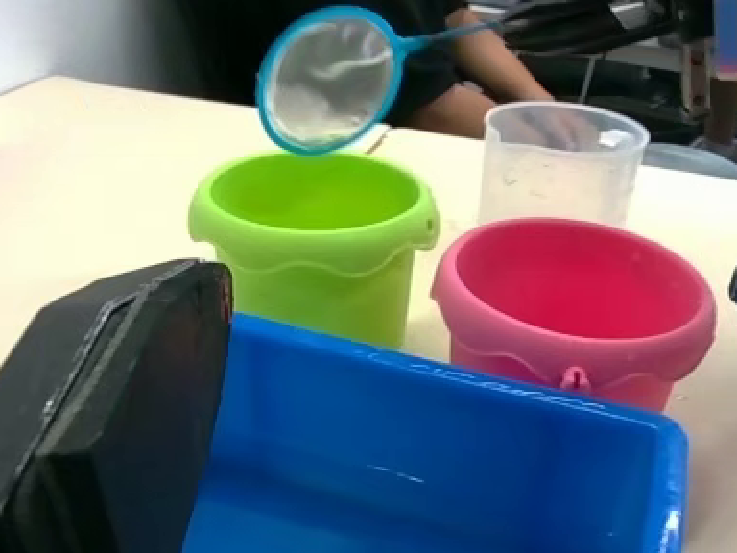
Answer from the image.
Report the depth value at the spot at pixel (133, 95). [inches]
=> 30.7 inches
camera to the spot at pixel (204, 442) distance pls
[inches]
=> 3.5 inches
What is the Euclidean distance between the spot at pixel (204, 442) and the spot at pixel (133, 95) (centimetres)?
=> 74.8 centimetres
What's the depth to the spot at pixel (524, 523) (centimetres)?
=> 26.4 centimetres
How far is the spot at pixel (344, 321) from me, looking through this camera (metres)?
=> 0.343 metres
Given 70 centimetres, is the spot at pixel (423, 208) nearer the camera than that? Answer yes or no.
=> yes
